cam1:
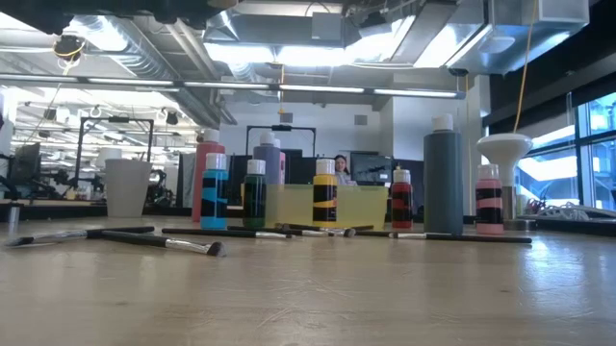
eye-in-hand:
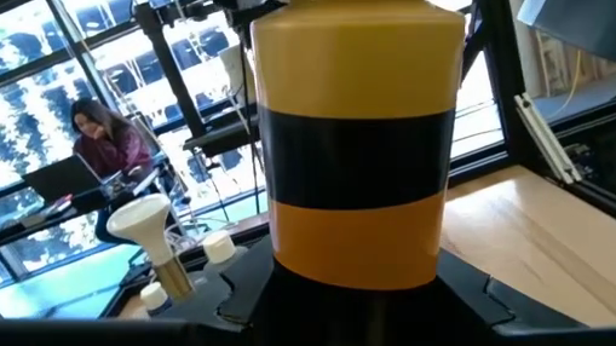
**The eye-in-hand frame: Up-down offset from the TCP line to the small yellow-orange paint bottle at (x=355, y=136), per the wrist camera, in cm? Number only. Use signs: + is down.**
-4.0

